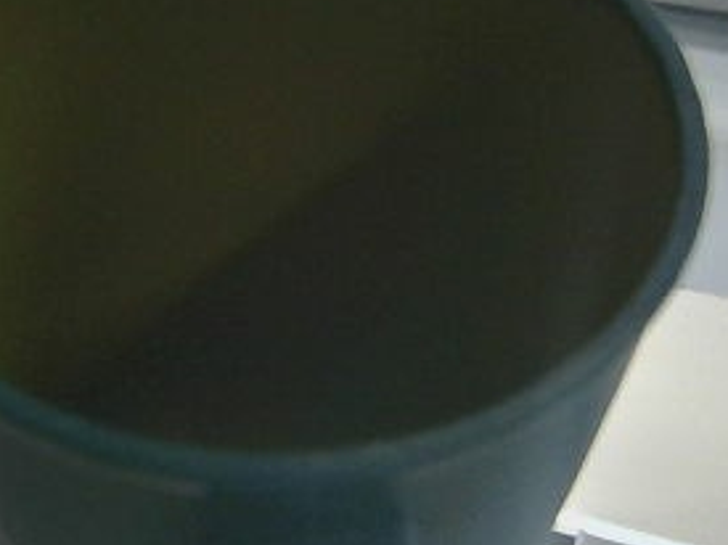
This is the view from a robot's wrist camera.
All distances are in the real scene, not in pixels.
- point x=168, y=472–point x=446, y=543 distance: 2.7 centimetres
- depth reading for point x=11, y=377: 16.8 centimetres
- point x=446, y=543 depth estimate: 10.9 centimetres
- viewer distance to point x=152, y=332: 18.2 centimetres
